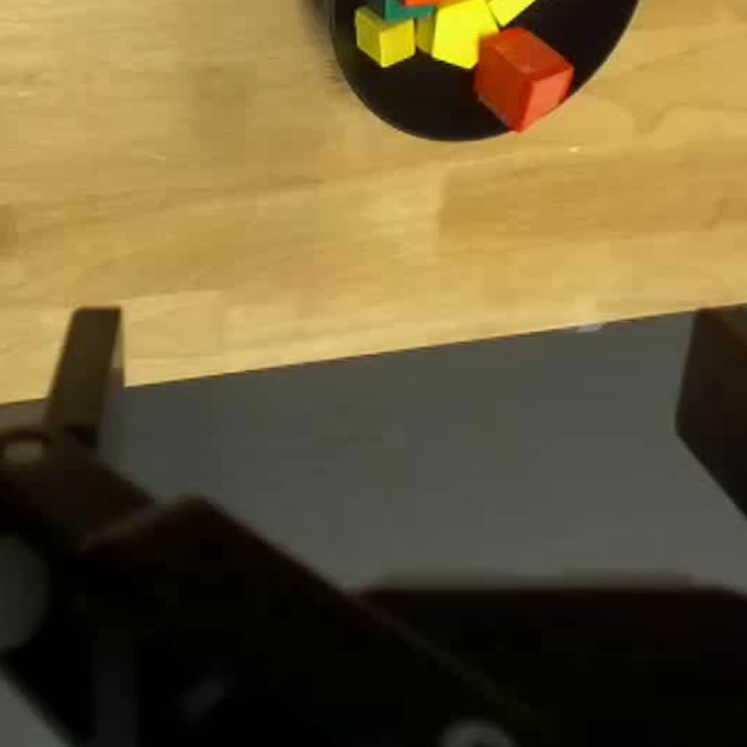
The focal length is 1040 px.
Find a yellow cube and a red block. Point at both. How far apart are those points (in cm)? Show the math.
Yellow cube: pixel (384, 39), depth ~ 55.5 cm
Red block: pixel (523, 71), depth ~ 54.8 cm
Offset across the image ~ 7.5 cm
Depth offset = 55.5 - 54.8 = 0.7 cm
Straight-line distance = sqrt(offset across the image**2 + depth offset**2) = sqrt(7.5**2 + 0.7**2) = 7.5 cm
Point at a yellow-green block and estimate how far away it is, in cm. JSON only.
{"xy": [453, 31], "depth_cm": 56.0}
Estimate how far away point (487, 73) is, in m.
0.574
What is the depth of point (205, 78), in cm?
57.8
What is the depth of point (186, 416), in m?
1.143
